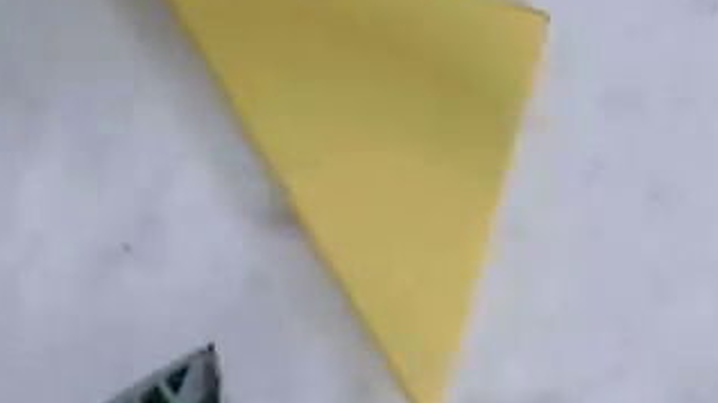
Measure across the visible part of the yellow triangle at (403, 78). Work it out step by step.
True size: about 4.8 cm
Endpoints: (265, 164), (523, 5)
Apparent size = sqrt((523 - 265)^2 + (164 - 5)^2) = 303 px
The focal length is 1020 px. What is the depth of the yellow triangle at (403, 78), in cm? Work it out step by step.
Distance = focal length * true size / apparent size = 1020 * 4.8 / 303 = 16.2 cm
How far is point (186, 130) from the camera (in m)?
0.16
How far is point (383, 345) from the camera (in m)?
0.17
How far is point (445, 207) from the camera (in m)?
0.17
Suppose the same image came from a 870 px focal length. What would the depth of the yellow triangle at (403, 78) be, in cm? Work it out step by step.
Distance = focal length * true size / apparent size = 870 * 4.8 / 303 = 13.8 cm
